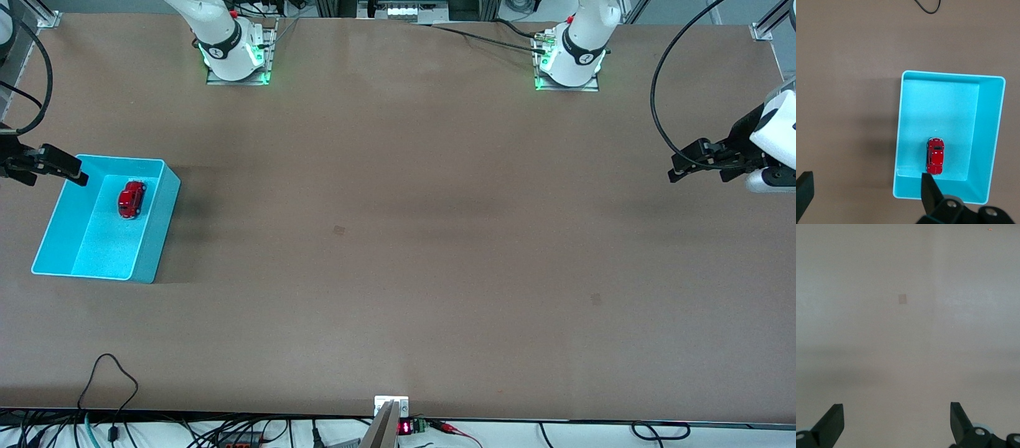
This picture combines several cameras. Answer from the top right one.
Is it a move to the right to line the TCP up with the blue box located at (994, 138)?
yes
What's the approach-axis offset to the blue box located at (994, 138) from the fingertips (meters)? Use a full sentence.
The approach depth from the fingertips to the blue box located at (994, 138) is about 0.267 m.
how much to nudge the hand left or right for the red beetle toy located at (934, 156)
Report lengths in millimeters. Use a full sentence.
The lateral move that lines the hand up with the red beetle toy located at (934, 156) is 157 mm to the right.
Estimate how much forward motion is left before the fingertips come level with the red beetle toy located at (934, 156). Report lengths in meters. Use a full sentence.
Only counting the approach direction, the red beetle toy located at (934, 156) is forward of the fingertip plane by 0.316 m.
